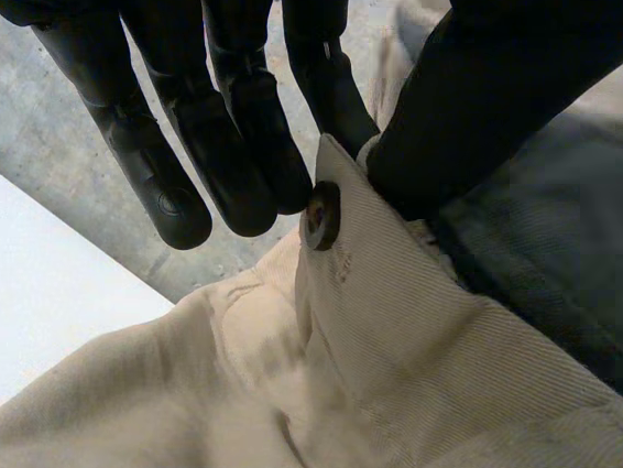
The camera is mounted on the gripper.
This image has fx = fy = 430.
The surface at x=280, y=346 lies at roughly 20 cm from the camera.
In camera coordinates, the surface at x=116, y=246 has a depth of 43 cm.
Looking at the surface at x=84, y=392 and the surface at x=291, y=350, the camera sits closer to the surface at x=84, y=392.
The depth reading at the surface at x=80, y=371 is 13 cm.
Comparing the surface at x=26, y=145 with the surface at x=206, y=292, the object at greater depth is the surface at x=26, y=145.
